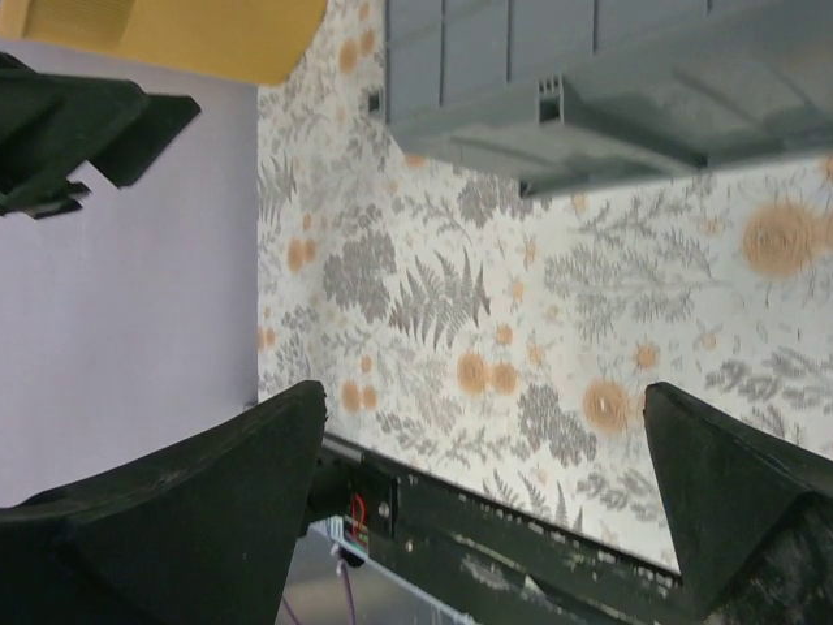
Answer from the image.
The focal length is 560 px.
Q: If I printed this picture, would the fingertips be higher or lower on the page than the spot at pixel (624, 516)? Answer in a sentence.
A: In the picture, the fingertips appear higher than the spot at pixel (624, 516).
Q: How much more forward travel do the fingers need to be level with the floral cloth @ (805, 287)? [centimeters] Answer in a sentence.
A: Projected onto the approach axis, the distance from the fingertips to the floral cloth @ (805, 287) comes to 15.0 cm.
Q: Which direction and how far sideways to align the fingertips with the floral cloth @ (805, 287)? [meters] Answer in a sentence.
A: Measured left/right from the fingertips, the floral cloth @ (805, 287) sits 0.193 m to the right.
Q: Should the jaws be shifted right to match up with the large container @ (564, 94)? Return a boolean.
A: true
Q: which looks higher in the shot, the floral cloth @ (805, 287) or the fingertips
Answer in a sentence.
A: In the shot, the floral cloth @ (805, 287) appears higher than the fingertips.
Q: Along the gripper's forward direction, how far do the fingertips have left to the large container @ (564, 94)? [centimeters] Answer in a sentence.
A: Counting only the direction the gripper points, the large container @ (564, 94) is ahead of the jaw tips by 16.3 cm.
